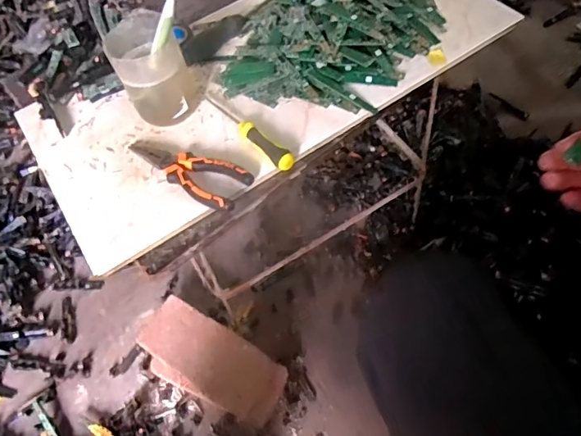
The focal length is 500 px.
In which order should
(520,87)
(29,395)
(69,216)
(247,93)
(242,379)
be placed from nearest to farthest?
(69,216), (247,93), (242,379), (29,395), (520,87)

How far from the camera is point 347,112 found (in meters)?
0.56

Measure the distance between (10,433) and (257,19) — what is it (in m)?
0.77

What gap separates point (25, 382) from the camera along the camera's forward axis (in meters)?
0.87

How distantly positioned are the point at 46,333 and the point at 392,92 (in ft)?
2.49

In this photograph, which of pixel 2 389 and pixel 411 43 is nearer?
pixel 411 43

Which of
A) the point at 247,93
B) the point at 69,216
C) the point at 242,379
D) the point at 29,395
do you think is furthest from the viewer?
the point at 29,395

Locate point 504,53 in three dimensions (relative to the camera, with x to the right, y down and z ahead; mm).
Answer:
(487, -374, 1132)

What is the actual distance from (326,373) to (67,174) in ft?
1.72

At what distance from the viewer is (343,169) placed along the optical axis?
1.04 metres

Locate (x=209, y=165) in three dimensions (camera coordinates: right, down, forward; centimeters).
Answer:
(-8.6, -5.5, 52.6)

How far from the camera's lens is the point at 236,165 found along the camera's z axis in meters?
0.53

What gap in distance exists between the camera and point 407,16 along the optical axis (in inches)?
24.17

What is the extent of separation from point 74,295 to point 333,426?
550 millimetres

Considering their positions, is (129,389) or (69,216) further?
(129,389)

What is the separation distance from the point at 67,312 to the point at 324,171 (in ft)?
1.88

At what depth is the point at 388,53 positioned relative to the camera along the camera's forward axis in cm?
59.3

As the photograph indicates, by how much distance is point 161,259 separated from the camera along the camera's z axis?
0.50 m

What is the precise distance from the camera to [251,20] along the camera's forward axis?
657 mm

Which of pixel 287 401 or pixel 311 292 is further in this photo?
pixel 311 292

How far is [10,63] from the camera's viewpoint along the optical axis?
1265mm

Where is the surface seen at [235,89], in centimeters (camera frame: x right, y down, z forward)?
(-6.5, -15.3, 59.3)

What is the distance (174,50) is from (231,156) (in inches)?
4.96
